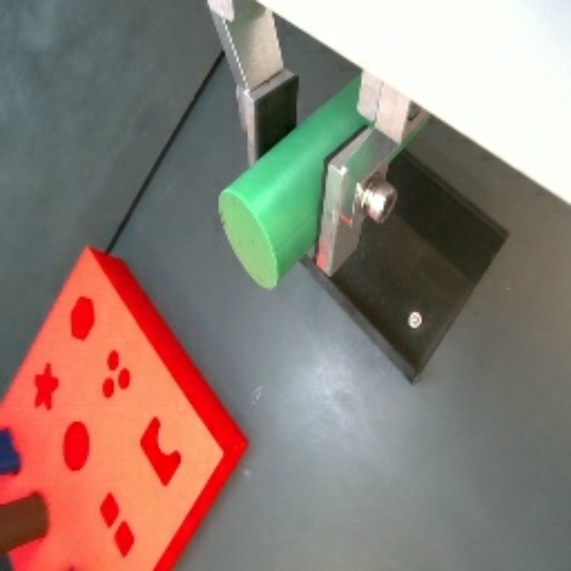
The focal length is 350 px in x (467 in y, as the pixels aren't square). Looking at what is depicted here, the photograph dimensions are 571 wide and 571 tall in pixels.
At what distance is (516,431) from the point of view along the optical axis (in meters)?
0.259

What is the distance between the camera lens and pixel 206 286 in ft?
1.214

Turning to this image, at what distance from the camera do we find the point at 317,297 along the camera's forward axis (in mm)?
326

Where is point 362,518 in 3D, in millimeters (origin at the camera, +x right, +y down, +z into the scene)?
(69, 144, 288)

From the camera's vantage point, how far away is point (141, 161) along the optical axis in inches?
15.90

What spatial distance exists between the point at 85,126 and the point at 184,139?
0.104 meters

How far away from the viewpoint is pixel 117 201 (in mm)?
409

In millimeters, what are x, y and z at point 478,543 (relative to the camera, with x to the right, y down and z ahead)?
(149, 143, 258)

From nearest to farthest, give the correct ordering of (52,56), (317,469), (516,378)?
(516,378), (317,469), (52,56)

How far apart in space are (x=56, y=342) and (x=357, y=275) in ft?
1.038

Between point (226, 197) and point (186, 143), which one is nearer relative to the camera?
point (226, 197)

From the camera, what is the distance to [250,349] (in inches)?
13.52

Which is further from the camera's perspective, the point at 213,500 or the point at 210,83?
the point at 210,83

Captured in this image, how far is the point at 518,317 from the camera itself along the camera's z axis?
0.268 m

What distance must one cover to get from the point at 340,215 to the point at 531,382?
0.225 meters

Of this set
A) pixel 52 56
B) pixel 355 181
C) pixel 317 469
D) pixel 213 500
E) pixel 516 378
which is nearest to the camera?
pixel 355 181

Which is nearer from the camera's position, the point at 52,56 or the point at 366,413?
the point at 366,413

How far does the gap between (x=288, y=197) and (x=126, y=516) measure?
0.289 m

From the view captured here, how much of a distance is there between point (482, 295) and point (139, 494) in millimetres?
319

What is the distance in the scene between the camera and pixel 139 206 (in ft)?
1.369

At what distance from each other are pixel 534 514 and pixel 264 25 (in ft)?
0.974

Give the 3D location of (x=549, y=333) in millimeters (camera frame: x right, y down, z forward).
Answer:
(203, 26, 259)

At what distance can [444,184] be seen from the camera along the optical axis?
0.870 feet
